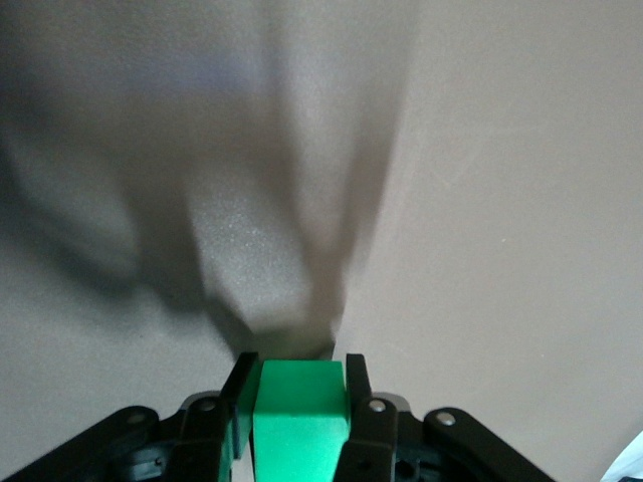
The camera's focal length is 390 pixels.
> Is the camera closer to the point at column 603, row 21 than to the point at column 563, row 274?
yes
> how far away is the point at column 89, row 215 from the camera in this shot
0.115 metres
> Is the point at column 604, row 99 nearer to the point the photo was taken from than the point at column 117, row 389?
yes
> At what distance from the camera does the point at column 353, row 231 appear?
0.142 metres
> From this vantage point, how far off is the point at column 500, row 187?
0.147 metres
